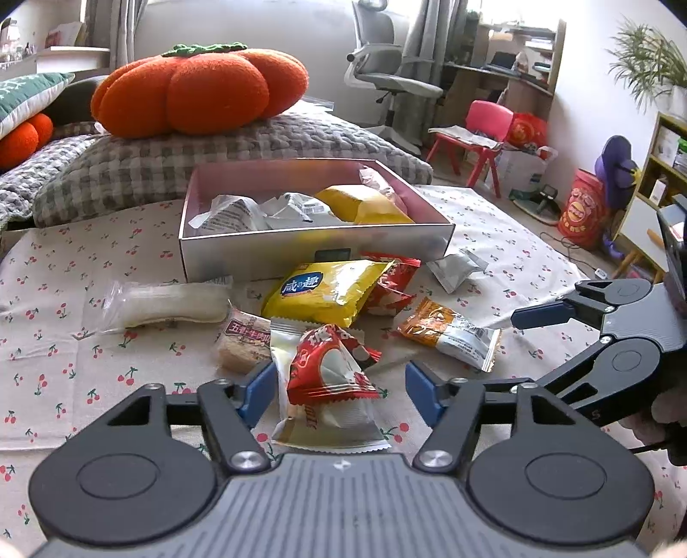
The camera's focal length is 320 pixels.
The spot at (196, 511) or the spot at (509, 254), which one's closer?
The spot at (196, 511), by the look of it.
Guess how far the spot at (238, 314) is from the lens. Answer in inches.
Estimated at 8.0in.
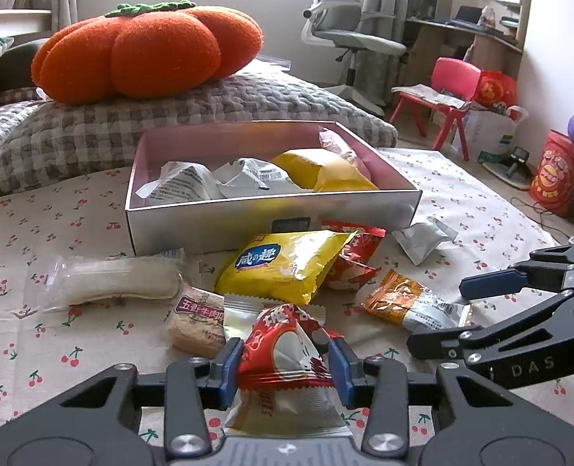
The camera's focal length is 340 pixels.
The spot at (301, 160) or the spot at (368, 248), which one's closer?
The spot at (368, 248), by the look of it.
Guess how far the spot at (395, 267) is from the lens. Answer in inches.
Estimated at 10.5in.
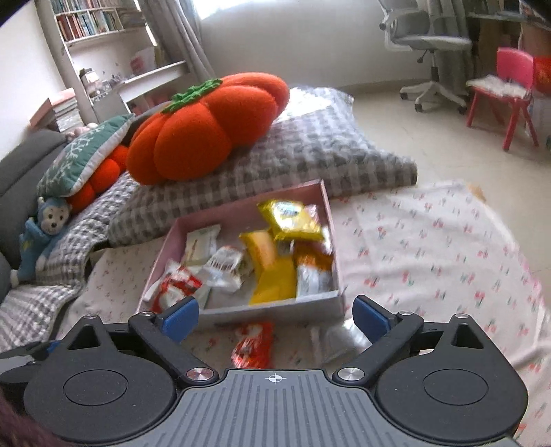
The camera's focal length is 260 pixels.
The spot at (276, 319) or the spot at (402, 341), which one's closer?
The spot at (402, 341), by the look of it.
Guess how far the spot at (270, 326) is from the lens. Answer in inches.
Estimated at 9.5in.
